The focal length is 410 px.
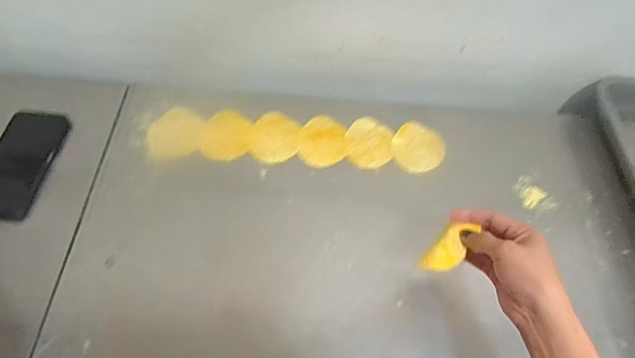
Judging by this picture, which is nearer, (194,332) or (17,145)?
(194,332)

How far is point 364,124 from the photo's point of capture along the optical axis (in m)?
0.623

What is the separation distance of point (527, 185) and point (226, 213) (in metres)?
0.432

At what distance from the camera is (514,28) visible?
691mm

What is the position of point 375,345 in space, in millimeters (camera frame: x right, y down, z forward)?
(66, 192, 467)

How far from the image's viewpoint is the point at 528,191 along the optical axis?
585 millimetres

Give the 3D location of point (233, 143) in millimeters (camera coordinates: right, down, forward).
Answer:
(-122, -51, 588)

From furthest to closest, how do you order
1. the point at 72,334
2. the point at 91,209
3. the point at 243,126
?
the point at 243,126 > the point at 91,209 > the point at 72,334

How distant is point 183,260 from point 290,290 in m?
0.137

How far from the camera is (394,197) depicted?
0.569 meters

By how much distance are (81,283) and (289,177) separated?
0.927 ft

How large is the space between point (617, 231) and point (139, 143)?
0.681 metres

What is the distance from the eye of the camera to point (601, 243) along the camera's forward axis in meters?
0.548

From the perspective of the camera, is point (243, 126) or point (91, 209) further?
point (243, 126)

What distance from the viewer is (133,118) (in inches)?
23.54

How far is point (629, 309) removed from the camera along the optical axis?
502 millimetres

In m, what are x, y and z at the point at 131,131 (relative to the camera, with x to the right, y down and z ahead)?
(-0.269, -0.069, 0.589)

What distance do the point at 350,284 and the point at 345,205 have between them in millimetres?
110

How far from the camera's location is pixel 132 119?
1.959 feet

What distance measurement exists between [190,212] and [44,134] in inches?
9.62

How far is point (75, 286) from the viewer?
47.0 centimetres

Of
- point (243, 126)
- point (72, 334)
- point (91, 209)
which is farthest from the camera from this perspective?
point (243, 126)

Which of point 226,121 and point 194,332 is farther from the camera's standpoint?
point 226,121
